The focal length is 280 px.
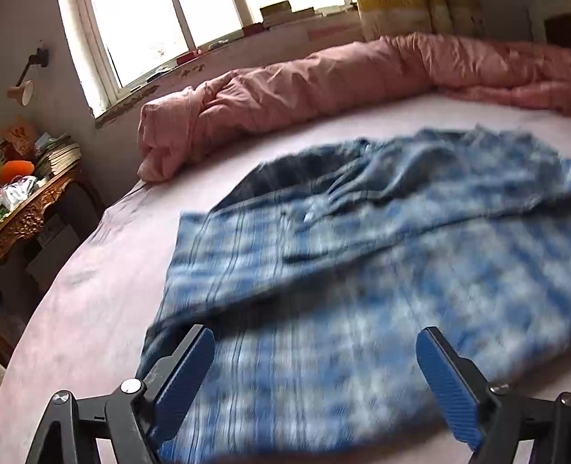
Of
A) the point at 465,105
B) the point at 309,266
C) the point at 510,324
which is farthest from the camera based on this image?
the point at 465,105

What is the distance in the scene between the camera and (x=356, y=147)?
40.1 cm

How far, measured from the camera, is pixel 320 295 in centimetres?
22.0

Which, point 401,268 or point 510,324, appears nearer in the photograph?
point 510,324

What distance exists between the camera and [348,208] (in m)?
0.32

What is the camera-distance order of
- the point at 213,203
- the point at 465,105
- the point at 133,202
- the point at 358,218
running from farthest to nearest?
the point at 133,202 → the point at 465,105 → the point at 213,203 → the point at 358,218

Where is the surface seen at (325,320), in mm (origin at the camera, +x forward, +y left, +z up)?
(205, -30, -67)

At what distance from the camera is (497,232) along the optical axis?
7.45 inches

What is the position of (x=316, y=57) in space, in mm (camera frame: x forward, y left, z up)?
(753, -84, 550)

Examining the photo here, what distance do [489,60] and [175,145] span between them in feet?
3.04

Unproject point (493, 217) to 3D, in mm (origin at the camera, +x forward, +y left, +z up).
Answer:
(207, -190, 17)

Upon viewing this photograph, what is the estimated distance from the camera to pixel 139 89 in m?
0.99

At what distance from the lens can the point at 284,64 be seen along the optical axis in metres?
0.77

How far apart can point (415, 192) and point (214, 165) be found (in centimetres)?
55.0

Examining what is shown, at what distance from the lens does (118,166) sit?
3.786 feet

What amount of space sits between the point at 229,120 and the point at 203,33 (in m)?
0.73

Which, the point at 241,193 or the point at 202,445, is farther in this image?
the point at 241,193

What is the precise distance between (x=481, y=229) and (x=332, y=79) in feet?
2.23

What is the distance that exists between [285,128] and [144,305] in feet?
2.10

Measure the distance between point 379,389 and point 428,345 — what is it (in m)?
0.08

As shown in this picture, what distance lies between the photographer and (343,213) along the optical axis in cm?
31.3

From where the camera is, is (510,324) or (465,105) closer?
(510,324)

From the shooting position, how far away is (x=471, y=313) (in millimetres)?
151
